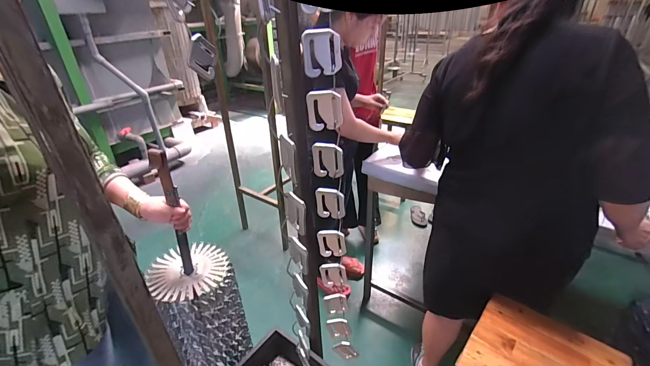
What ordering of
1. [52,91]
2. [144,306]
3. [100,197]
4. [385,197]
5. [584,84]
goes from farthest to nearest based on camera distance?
[385,197]
[584,84]
[144,306]
[100,197]
[52,91]

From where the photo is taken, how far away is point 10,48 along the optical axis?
264 mm

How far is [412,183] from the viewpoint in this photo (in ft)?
3.896

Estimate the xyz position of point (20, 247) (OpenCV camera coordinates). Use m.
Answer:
(-0.511, 0.108, 0.526)

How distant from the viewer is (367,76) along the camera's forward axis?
1.565 m

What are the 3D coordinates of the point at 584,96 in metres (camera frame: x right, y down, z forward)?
(0.485, -0.162, 0.585)

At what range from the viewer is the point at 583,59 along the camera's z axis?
0.570 meters

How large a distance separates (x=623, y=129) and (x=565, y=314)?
0.782m

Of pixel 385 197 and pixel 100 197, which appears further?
pixel 385 197

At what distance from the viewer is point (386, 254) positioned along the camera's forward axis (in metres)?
1.953

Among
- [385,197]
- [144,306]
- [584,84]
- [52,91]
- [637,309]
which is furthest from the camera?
[385,197]

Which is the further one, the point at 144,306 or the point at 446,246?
the point at 446,246

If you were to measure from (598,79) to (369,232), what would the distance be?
99.2cm

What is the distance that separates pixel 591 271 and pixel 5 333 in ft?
8.350

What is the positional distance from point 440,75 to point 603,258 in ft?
5.978

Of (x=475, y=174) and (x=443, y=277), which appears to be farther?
(x=443, y=277)

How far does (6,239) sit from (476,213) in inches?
39.96

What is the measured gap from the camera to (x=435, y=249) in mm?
1024

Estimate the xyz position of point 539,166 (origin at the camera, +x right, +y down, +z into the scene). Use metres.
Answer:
(0.487, -0.038, 0.710)

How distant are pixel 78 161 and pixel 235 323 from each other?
0.748 m

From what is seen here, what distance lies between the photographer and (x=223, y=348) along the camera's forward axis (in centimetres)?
91.3

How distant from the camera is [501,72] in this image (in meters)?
0.696

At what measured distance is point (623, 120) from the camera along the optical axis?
0.568m
